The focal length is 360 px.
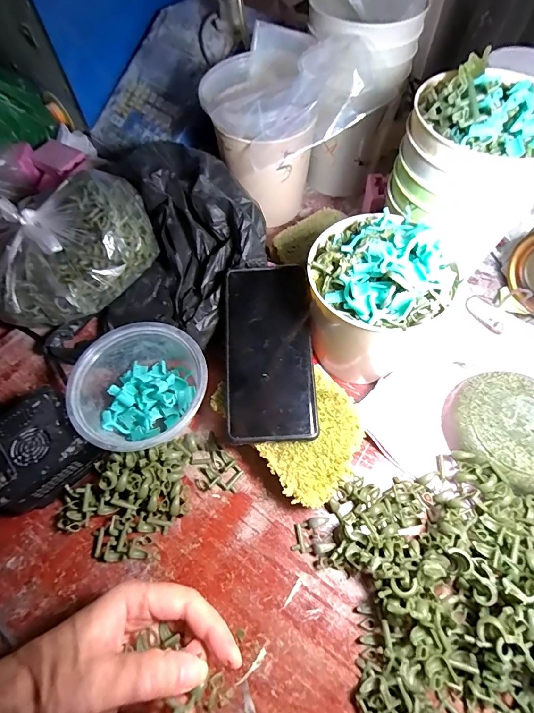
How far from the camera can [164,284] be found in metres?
0.389

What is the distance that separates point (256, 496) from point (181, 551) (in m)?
0.075

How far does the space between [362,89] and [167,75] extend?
307 millimetres

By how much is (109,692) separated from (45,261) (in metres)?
0.345

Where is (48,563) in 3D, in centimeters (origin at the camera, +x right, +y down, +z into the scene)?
(-18.0, 17.0, 29.8)

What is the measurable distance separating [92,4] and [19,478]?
2.100ft

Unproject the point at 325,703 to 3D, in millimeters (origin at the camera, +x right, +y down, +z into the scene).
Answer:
(41, 242, 252)

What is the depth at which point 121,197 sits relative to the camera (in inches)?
14.26

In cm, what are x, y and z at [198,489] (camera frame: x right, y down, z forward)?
(-6.1, 11.9, 32.2)

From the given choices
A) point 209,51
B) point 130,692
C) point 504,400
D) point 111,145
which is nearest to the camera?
point 130,692

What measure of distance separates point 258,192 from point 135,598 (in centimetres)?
40.0

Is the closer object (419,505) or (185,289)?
(419,505)

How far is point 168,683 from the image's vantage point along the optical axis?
19.4 centimetres

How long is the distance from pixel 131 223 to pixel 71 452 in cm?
22.3

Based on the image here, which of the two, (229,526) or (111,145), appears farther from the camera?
(111,145)

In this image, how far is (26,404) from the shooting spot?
0.311m

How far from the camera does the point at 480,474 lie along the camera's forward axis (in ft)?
0.974

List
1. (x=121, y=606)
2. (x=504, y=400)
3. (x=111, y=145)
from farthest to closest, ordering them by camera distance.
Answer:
(x=111, y=145) → (x=504, y=400) → (x=121, y=606)

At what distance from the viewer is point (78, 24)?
511mm

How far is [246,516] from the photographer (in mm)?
311

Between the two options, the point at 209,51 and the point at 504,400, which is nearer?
the point at 504,400

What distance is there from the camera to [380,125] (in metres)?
0.413

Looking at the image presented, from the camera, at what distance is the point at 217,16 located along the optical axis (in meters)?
0.460
